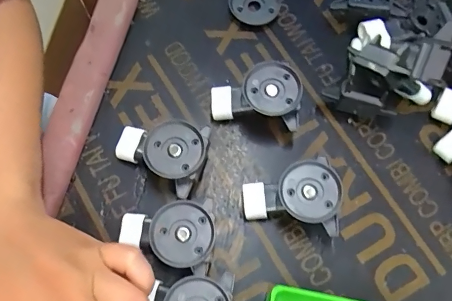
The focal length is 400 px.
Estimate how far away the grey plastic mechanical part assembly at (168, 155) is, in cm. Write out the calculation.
Edge pixels: (114, 153), (207, 153)
Real size ≈ 6.7 cm
Apparent size = 207 - 114 = 93 px
Distance = focal length · real size / apparent size = 400 · 6.7 / 93 = 28.8 cm
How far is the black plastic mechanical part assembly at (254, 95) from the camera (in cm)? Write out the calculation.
Edge pixels: (210, 95), (302, 95)
Real size ≈ 7.0 cm
Apparent size = 302 - 210 = 92 px
Distance = focal length · real size / apparent size = 400 · 7.0 / 92 = 30.4 cm
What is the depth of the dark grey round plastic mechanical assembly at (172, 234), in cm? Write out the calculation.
Edge pixels: (118, 236), (214, 236)
Real size ≈ 6.6 cm
Apparent size = 214 - 118 = 96 px
Distance = focal length · real size / apparent size = 400 · 6.6 / 96 = 27.5 cm
